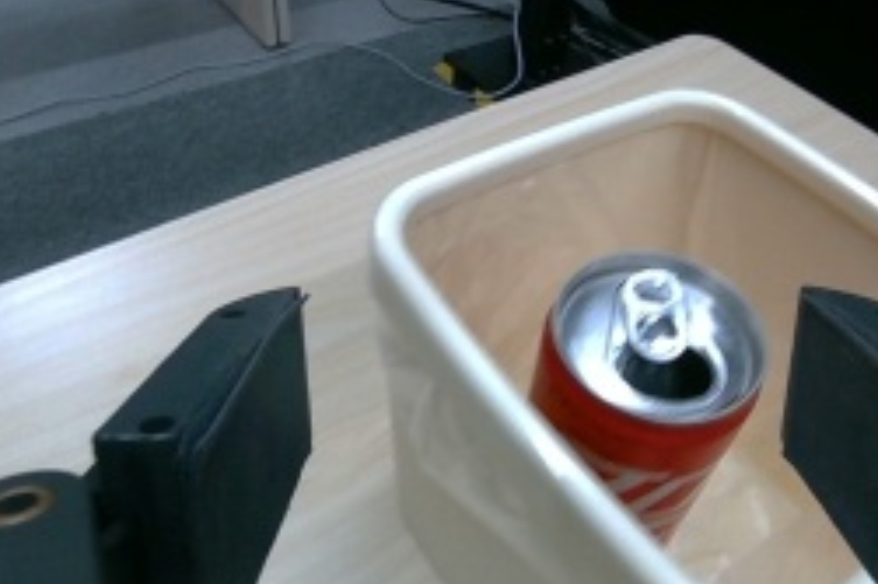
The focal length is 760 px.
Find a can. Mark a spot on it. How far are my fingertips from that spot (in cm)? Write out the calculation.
Where the fingertips would meet: at (562, 330), depth ≈ 11.2 cm
Can: at (648, 365), depth ≈ 18.7 cm
Forward = object depth − fingertip depth = 18.7 − 11.2 = 7.5 cm
Right of the fingertips ≈ 2.9 cm
Down from the fingertips ≈ 1.3 cm
Total distance = √(forward² + right² + down²) = √(7.5² + 2.9² + 1.3²) = 8.1 cm
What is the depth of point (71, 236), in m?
1.250
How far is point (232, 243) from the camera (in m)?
0.407
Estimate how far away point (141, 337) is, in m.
0.359
